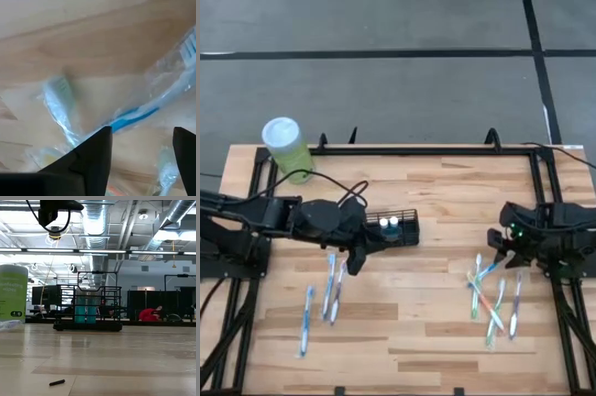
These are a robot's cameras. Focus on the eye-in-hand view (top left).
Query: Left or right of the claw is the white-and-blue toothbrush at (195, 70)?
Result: right
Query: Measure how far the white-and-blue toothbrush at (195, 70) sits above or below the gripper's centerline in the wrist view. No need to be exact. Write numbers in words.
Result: up: four centimetres
